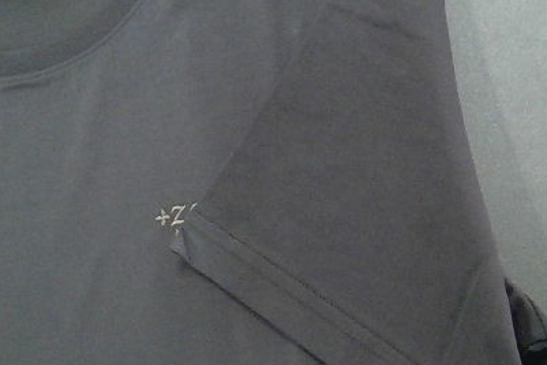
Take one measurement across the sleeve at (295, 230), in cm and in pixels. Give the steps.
Real size ≈ 14.1 cm
Edges: (179, 254), (480, 194)
Size in the image = √((480 − 179)² + (254 − 194)²) = 307 px
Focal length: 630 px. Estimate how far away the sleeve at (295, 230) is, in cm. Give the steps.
Distance = focal length × real size ÷ size in the image = 630 × 14.1 ÷ 307 = 28.9 cm
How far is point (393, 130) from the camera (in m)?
0.28
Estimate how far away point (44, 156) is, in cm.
33.9
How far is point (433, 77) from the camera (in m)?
0.28
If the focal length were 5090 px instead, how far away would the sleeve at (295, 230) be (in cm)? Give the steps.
Distance = focal length × real size ÷ size in the image = 5090 × 14.1 ÷ 307 = 233.8 cm
